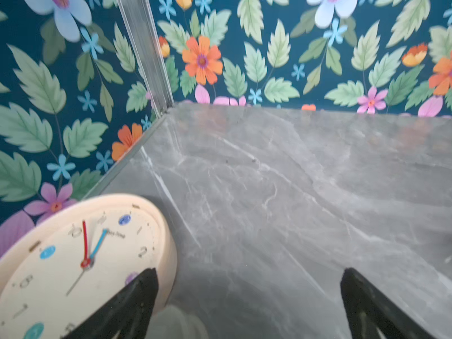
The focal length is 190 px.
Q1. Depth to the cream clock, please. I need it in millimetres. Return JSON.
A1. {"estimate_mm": 164}

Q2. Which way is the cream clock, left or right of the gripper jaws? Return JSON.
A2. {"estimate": "left"}

